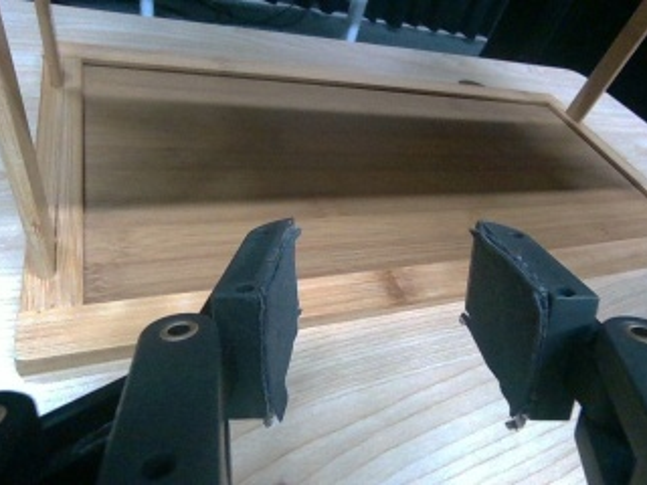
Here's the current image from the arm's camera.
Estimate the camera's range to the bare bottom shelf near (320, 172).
Around 273 mm
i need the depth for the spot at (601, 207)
Around 335 mm
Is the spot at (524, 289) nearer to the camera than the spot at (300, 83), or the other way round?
The spot at (524, 289)
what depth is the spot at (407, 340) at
Around 208 mm
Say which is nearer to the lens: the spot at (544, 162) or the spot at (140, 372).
The spot at (140, 372)
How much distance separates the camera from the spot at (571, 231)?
Around 300 mm
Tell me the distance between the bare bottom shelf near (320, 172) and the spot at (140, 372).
Around 220 mm
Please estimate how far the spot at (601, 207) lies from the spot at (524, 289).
Around 316 mm
